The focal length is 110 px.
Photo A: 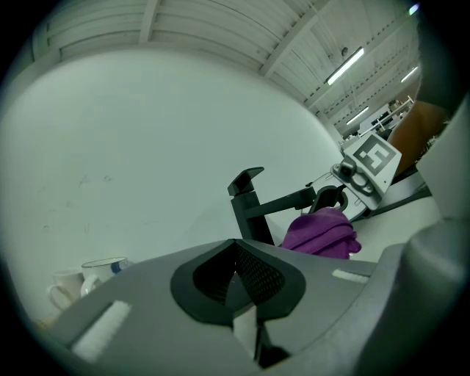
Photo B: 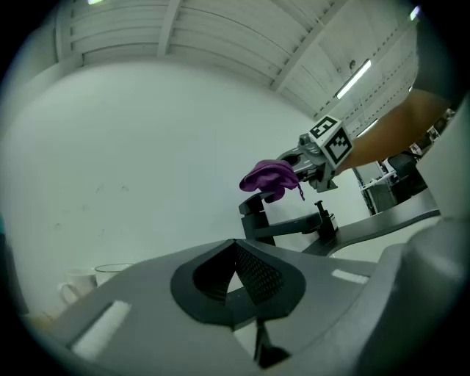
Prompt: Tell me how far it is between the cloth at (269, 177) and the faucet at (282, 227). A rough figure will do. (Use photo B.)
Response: 88 mm

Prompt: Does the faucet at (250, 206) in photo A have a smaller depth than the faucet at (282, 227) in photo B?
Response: No

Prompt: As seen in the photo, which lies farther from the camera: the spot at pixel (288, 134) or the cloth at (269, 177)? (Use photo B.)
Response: The spot at pixel (288, 134)

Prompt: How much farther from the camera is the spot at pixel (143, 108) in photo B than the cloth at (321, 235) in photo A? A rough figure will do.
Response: 193 mm

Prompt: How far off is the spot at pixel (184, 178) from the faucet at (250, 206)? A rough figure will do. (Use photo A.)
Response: 159 mm

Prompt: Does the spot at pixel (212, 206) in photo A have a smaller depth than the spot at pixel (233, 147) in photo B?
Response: Yes

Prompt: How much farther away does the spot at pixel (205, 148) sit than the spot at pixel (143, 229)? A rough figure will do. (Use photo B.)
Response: 159 mm

